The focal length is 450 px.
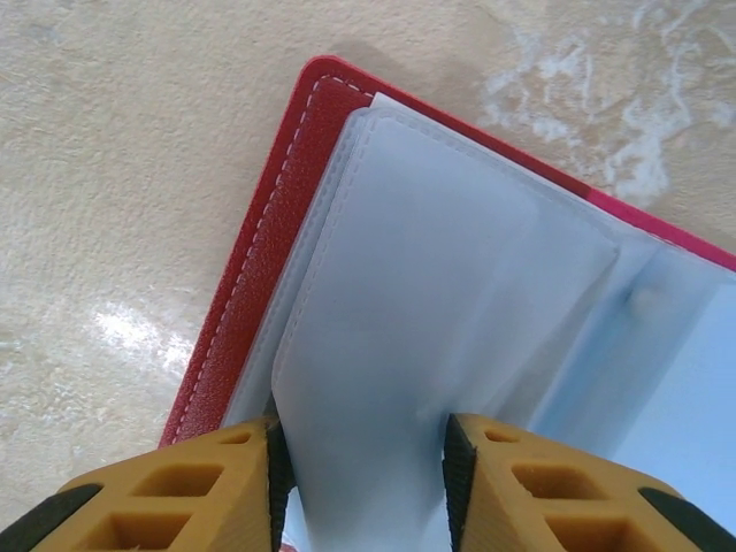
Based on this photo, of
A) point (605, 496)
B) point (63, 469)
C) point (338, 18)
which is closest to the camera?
point (605, 496)

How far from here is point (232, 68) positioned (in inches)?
3.34

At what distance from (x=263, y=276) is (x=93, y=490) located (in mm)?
46

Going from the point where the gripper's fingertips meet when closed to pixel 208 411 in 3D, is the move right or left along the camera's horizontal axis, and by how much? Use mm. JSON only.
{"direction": "left", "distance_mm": 36}

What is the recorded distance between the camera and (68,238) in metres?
0.092

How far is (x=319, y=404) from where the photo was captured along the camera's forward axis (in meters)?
0.084

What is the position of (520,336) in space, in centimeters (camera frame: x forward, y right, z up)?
(8.4, 2.9, -1.2)

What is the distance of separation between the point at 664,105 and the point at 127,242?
0.110m

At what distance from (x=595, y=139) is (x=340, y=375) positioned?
6.7 cm

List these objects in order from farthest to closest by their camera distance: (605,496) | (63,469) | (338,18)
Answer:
(63,469) → (338,18) → (605,496)

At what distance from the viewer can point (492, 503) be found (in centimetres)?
6.3

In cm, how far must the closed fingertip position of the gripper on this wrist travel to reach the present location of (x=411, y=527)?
2.1

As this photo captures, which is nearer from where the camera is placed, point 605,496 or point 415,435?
point 605,496

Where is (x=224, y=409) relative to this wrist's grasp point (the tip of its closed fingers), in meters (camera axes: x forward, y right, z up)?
(0.007, -0.032, 0.003)

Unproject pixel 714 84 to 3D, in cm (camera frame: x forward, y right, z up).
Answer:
(8.6, 6.7, 3.6)

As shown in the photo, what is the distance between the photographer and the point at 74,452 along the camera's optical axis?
0.343 ft

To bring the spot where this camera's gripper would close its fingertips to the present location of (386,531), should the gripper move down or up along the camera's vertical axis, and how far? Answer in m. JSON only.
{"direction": "down", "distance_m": 0.020}

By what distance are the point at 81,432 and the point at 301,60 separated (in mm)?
95

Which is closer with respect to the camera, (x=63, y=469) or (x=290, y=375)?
(x=290, y=375)

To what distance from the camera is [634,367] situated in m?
0.088

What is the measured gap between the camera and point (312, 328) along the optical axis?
0.082 meters

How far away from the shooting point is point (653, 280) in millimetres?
84

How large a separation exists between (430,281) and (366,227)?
0.049 feet

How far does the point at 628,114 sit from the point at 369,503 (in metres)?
0.092

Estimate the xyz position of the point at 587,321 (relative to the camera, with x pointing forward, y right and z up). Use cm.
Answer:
(8.5, 4.2, -0.9)

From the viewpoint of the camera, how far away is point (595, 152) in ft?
0.293
